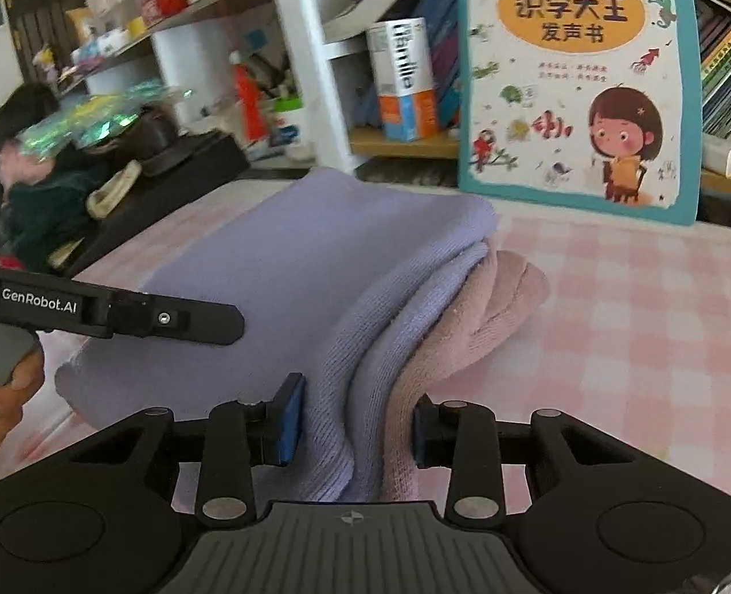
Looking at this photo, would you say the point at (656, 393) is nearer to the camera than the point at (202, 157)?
yes
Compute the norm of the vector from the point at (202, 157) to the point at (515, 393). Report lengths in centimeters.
56.6cm
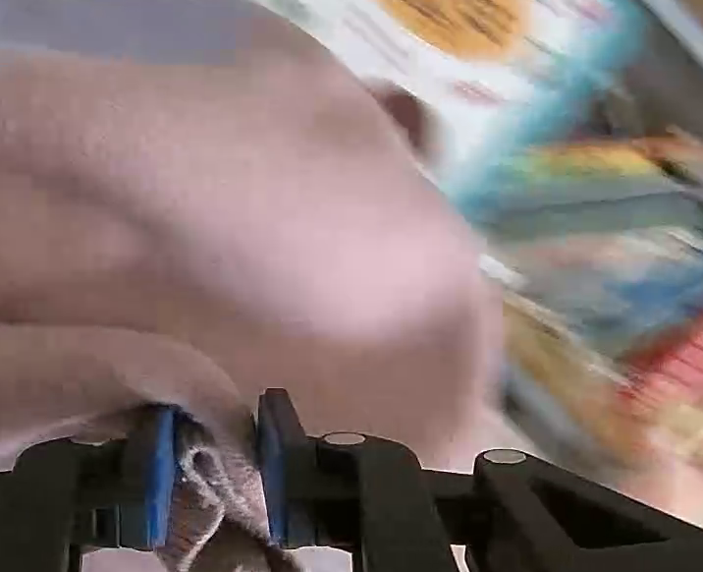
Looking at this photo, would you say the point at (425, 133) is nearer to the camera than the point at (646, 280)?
yes
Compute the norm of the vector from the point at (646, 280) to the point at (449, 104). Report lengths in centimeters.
22.5cm
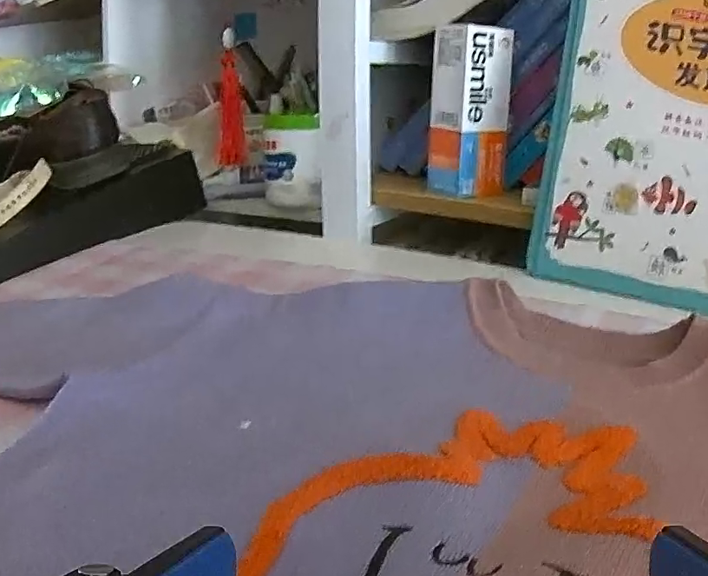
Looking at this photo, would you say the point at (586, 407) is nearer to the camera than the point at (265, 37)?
yes
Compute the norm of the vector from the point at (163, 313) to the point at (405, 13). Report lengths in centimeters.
32.2cm
